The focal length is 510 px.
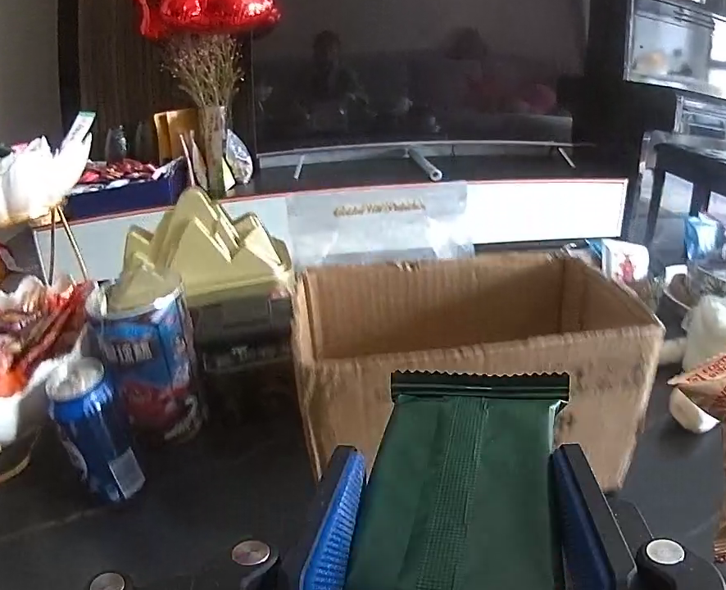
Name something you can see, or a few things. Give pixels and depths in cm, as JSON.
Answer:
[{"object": "green packet", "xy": [463, 511], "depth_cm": 10.4}, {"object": "open cardboard box", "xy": [471, 331], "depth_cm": 42.8}]

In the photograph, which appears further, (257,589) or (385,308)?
(385,308)

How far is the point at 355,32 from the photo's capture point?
4.923 feet

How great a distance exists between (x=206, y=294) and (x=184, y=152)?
111.7 centimetres

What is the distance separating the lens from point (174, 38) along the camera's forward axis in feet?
4.472

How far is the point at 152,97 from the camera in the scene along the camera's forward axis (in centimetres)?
157.8

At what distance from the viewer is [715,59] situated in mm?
1466

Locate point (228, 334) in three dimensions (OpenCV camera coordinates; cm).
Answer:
(-12.6, 3.5, 45.5)

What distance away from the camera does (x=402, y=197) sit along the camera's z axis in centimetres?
54.7

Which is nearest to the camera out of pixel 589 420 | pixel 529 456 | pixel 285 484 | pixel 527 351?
pixel 529 456

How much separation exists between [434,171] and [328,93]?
474mm

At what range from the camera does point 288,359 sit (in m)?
0.453

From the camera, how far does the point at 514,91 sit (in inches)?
64.57

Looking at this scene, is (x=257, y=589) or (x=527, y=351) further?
(x=527, y=351)

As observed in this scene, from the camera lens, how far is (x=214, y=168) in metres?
1.504

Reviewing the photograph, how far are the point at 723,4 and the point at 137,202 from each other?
2217 mm

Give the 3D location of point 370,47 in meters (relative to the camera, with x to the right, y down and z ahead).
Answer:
(-0.003, -0.819, 1.529)

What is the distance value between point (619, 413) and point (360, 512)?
10.10 inches
